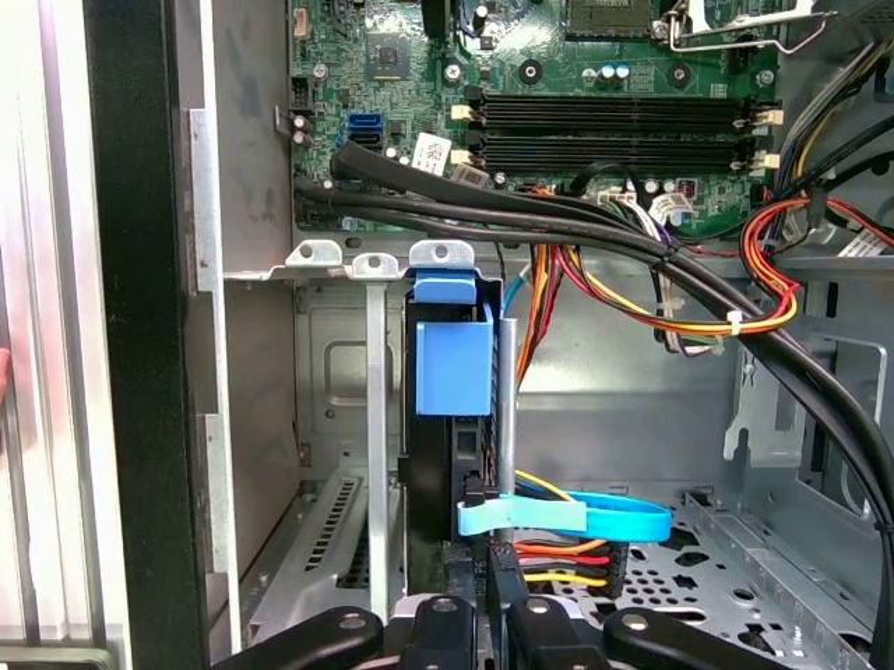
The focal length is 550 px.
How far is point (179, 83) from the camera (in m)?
0.131
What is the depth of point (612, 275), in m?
0.308
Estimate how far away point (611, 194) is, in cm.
26.6
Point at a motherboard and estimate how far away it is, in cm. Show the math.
Position in the image: (525, 91)
Endpoints: (291, 62), (769, 130)
Span in pixels = sqrt((769 - 291)^2 + (130 - 62)^2) = 483 px
True span ≈ 23.9 cm
Depth = focal length * true span / span in pixels = 550 * 23.9 / 483 = 27.2 cm
